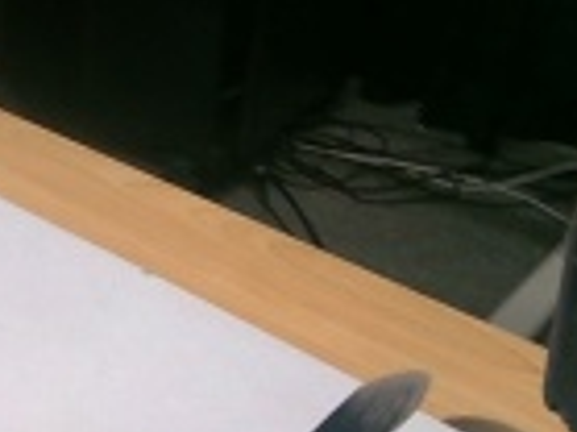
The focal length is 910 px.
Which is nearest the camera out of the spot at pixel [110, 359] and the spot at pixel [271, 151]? The spot at pixel [110, 359]
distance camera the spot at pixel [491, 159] Approximately 2.11 metres
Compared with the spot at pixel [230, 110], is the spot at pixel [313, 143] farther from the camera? Yes
